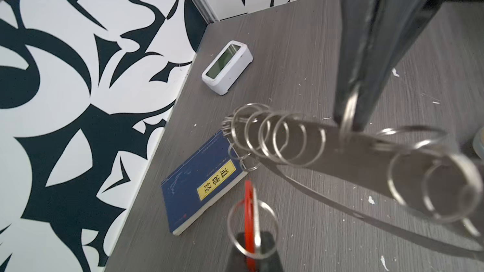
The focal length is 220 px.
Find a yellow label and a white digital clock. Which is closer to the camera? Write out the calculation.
Yellow label: at (228, 168), depth ~ 44.6 cm
White digital clock: at (234, 58), depth ~ 55.6 cm
Comparison: 44.6 < 55.6
Answer: yellow label
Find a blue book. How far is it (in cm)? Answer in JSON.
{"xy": [208, 174], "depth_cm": 46.0}
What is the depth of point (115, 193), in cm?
53.3
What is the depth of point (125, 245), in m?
0.484
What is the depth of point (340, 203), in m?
0.342
